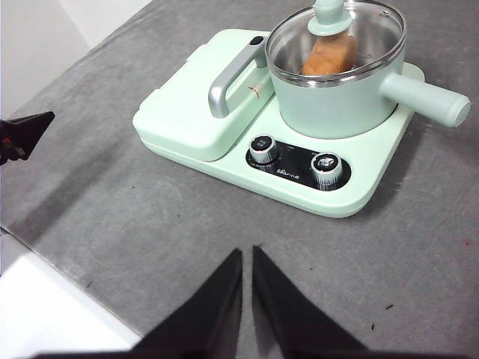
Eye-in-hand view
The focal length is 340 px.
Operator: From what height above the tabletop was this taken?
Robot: 364 mm.
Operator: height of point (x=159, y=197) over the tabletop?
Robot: 0 mm.
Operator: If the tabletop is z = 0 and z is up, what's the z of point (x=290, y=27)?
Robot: 146 mm.
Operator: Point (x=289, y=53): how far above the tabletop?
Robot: 128 mm.
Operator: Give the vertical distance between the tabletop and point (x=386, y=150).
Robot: 53 mm.
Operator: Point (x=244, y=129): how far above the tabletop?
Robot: 60 mm.
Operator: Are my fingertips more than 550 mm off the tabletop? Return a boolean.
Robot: False.
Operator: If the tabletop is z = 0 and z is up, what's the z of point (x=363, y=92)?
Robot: 116 mm.
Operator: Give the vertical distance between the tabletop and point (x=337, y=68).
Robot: 126 mm.
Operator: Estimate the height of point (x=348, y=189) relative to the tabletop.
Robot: 54 mm.
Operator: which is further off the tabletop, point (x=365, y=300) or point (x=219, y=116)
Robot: Point (x=219, y=116).
